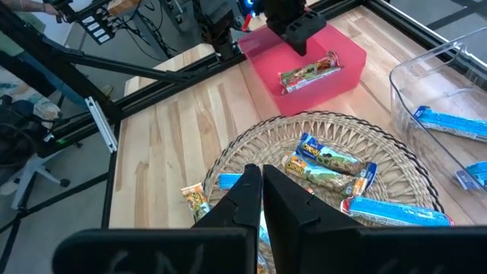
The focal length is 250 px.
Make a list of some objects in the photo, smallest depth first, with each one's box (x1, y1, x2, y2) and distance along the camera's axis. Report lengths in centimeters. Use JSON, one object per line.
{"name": "blue snack bar", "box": [456, 161, 487, 190], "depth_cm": 31.2}
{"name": "colorful snack bar", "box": [340, 197, 454, 226], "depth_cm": 32.0}
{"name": "blue snack bar", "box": [414, 106, 487, 142], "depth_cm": 34.1}
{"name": "colorful snack bar", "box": [282, 152, 370, 196], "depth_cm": 35.9}
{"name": "round wicker tray", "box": [203, 111, 444, 212], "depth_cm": 35.9}
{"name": "colorful snack bar", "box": [296, 132, 377, 184], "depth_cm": 41.9}
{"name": "clear plastic bin", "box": [390, 28, 487, 225], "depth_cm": 42.5}
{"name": "colorful snack bar", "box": [181, 183, 210, 221], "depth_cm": 44.2}
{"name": "colorful snack bar", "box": [279, 51, 342, 94], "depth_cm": 50.8}
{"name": "pink plastic bin", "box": [239, 25, 366, 115], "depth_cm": 64.0}
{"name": "white office chair", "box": [0, 153, 70, 210], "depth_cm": 213.8}

